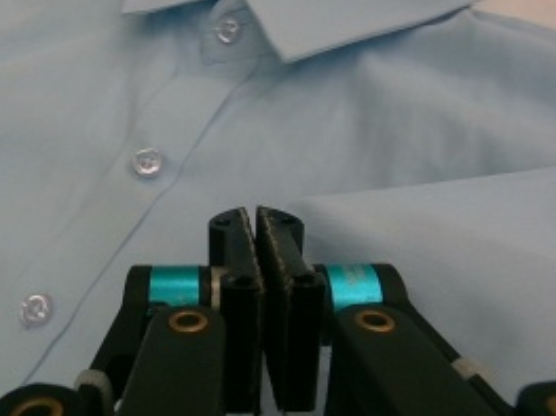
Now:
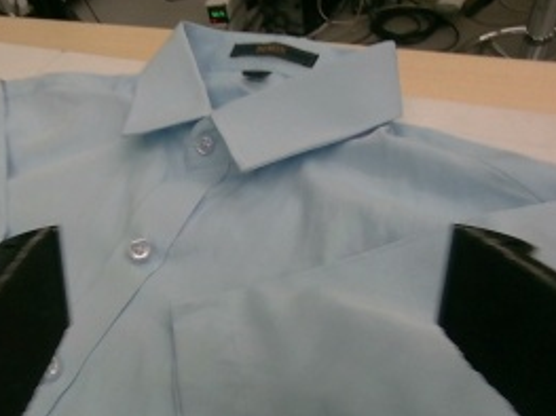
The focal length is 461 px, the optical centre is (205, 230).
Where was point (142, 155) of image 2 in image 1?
[147, 42]
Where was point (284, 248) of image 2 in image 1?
[335, 163]
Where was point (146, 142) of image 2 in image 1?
[152, 25]
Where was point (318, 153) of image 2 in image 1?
[380, 42]
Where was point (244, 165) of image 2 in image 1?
[286, 55]
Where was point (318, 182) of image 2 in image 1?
[382, 80]
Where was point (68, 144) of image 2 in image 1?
[50, 29]
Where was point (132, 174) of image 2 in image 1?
[133, 67]
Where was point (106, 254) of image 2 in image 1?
[104, 167]
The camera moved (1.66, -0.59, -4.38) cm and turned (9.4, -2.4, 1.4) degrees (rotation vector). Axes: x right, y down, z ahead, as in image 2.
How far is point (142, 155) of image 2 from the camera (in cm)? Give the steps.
Match in image 1: (147, 42)
Lens distortion: small
Without the rotation = (147, 42) rotated by (-9.4, 2.4, -1.4) degrees = (166, 127)
Shift in y = 127 - 155 = -28 px
Pixels from centre = 127 - 230 = -103 px
Depth = (focal length * move down - pixels from centre * move ahead) / shift = (461 * (-0.59) - (-103) * (-4.38)) / (-28) = (-271.99 - 451.14) / (-28) = -723.13 / (-28) = 25.8 cm
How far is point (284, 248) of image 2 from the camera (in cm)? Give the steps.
Match in image 1: (335, 163)
Lens distortion: small
Without the rotation = (335, 163) rotated by (-9.4, 2.4, -1.4) degrees = (354, 235)
Shift in x = 354 - 284 = 70 px
Pixels from centre = 354 - 205 = 149 px
Depth = (focal length * move right - pixels from centre * move ahead) / shift = (461 * 1.66 - 149 * (-4.38)) / 70 = (765.26 - (-652.62)) / 70 = 1417.88 / 70 = 20.3 cm
